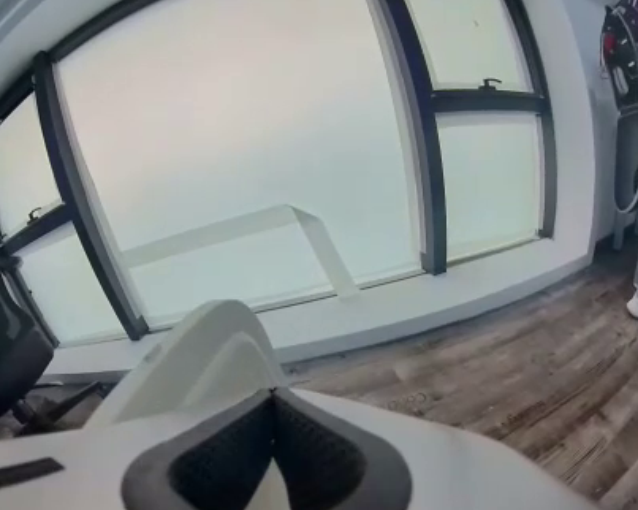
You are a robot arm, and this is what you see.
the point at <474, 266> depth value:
118.2 cm
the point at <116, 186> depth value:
88.0 cm
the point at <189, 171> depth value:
93.8 cm
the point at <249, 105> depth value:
90.6 cm
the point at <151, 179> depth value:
91.1 cm
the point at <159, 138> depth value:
86.6 cm
